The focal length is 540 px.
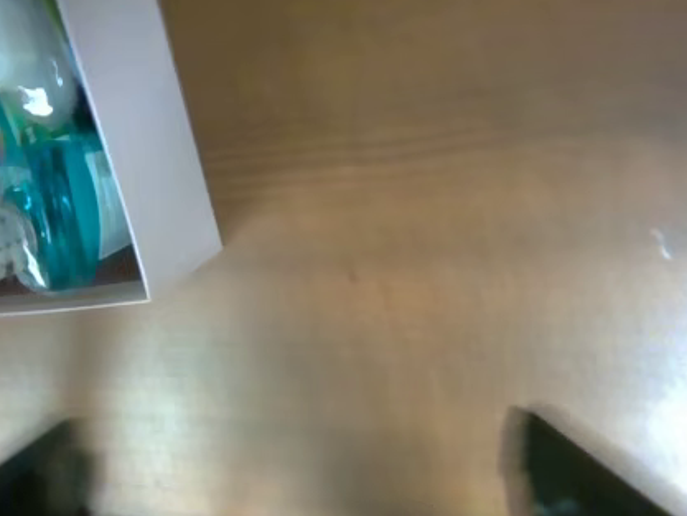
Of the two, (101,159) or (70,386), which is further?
(70,386)

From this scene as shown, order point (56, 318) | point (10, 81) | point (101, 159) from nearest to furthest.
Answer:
point (10, 81), point (101, 159), point (56, 318)

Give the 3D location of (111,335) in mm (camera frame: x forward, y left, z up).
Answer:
(428, 194, -65)

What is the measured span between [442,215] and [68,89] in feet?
0.721

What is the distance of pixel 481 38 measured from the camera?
292 millimetres

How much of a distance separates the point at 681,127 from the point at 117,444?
1.574 feet

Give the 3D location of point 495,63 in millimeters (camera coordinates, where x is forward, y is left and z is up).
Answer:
(295, -80, 104)

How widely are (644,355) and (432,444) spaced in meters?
0.145

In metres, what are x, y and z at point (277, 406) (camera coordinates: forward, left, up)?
(0.410, 0.051, -0.114)

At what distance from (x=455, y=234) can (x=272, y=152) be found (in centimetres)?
12.5

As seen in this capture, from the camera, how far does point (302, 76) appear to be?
0.320 m

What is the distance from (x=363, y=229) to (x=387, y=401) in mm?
127

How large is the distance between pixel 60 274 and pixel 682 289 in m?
0.335

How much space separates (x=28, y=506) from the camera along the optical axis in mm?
69

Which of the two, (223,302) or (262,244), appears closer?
(262,244)

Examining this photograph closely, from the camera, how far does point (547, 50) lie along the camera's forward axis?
0.288m

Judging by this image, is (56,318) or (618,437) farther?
(56,318)

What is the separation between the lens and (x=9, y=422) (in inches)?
19.78

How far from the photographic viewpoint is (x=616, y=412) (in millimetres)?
348

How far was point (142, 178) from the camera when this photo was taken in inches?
11.24

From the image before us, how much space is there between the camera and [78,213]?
25.5 centimetres

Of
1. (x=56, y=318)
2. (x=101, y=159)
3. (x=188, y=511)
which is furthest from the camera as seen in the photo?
(x=188, y=511)

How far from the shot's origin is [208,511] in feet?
1.546
